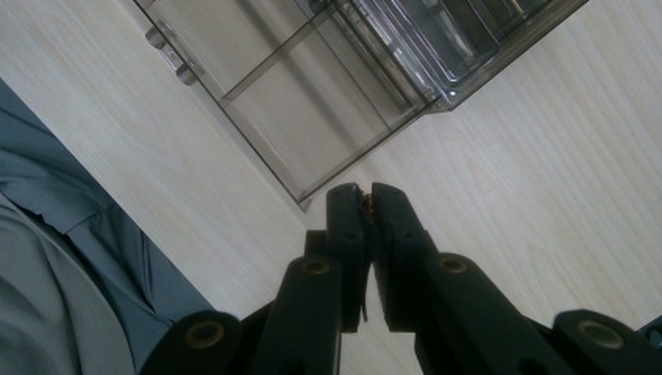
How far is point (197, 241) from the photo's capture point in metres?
0.293

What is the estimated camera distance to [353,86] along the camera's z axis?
0.883 ft

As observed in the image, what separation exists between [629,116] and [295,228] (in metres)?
0.288

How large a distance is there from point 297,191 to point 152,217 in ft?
0.417

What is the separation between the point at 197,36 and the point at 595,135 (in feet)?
1.082

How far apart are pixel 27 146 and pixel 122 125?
0.438 ft

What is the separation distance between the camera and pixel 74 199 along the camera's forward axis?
31.2cm

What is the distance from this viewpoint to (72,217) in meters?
0.305

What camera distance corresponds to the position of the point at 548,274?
300 mm

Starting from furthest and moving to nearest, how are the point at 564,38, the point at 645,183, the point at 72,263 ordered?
the point at 72,263, the point at 645,183, the point at 564,38

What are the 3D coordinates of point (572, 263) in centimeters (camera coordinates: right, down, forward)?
(21.4, 6.7, 29.8)

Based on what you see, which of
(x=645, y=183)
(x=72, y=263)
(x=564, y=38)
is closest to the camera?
(x=564, y=38)

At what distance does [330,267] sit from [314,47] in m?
0.231

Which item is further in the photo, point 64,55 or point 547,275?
point 547,275

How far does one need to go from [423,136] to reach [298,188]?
0.111 m

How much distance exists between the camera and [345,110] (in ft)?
0.894

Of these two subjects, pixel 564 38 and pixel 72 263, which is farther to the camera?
pixel 72 263

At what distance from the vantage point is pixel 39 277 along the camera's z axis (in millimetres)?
304

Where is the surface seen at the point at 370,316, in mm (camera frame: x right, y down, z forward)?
(37, 117, 307)

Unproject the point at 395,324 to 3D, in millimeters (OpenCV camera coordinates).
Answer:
(15, 32, 79)

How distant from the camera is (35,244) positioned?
0.999 feet

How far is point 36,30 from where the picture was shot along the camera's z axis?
0.264 m
